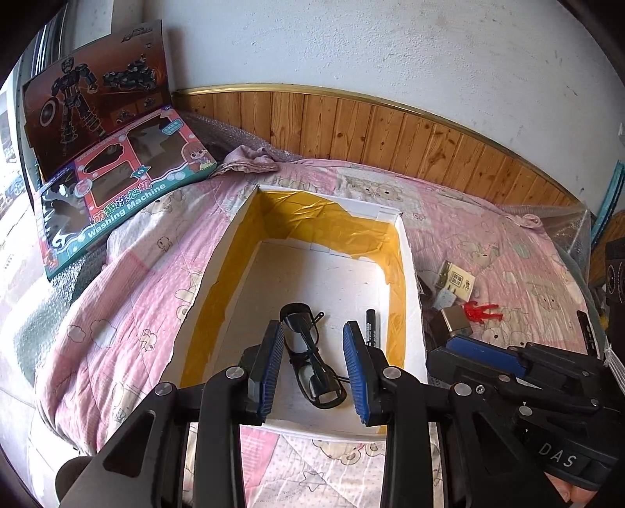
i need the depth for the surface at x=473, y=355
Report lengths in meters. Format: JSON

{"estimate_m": 0.117}

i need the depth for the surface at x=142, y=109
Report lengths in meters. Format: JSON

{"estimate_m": 0.442}

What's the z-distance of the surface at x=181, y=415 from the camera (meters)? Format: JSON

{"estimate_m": 0.062}

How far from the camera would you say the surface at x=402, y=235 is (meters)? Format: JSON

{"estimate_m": 0.312}

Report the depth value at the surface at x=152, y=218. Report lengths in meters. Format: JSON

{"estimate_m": 0.391}

